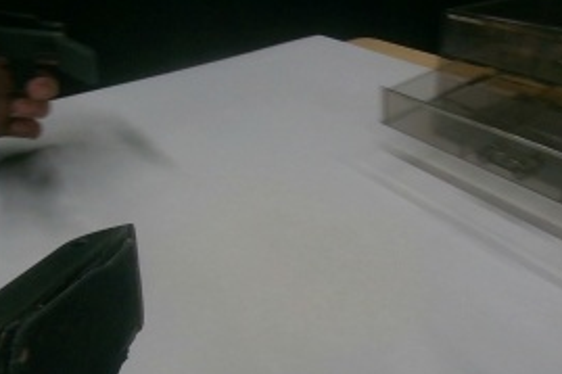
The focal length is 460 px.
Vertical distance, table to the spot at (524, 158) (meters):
0.052
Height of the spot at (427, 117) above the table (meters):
0.053
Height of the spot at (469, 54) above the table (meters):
0.075
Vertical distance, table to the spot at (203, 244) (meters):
0.000
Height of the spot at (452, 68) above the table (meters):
0.062
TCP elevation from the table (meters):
0.115
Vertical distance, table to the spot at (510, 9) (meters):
0.095
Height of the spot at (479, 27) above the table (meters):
0.096
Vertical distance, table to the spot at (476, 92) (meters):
0.048
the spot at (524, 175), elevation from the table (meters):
0.041
